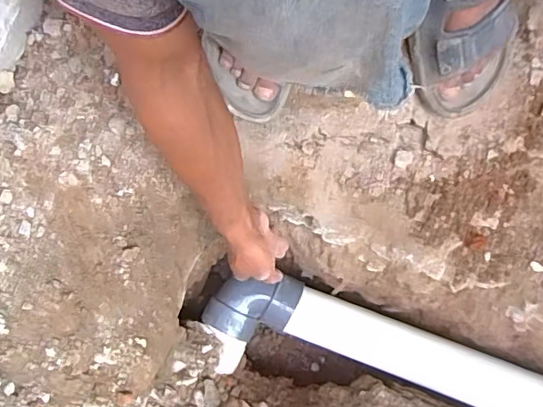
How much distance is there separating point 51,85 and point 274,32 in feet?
1.58

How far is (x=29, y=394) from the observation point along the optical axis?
0.62 meters

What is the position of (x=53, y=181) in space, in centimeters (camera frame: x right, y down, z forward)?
(-26.5, -2.7, 59.3)

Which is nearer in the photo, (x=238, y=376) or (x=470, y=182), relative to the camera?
(x=470, y=182)

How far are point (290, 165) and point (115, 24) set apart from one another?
361mm

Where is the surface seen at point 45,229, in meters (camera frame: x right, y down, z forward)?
(-0.276, 0.031, 0.593)

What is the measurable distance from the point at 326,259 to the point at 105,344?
33.4 centimetres

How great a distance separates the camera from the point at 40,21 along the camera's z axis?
65.0cm

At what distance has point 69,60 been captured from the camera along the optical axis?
0.62 meters

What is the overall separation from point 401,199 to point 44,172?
0.45 metres

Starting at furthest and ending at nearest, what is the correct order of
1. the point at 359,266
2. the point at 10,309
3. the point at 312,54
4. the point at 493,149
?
1. the point at 359,266
2. the point at 493,149
3. the point at 10,309
4. the point at 312,54

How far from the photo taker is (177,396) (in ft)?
2.28

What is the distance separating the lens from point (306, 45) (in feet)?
0.76

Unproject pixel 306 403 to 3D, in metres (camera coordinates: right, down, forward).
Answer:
(0.046, 0.280, 0.717)

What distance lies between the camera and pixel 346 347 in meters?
0.94

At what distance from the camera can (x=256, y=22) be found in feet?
0.75

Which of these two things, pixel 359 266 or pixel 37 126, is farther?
pixel 359 266

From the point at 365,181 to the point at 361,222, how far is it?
0.06 m

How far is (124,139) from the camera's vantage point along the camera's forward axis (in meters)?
0.60

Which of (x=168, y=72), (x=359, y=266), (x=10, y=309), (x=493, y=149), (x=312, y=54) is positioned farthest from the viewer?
(x=359, y=266)

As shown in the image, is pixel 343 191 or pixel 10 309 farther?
pixel 343 191

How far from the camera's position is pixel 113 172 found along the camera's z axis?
60.3cm

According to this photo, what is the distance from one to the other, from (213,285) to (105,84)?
397 millimetres
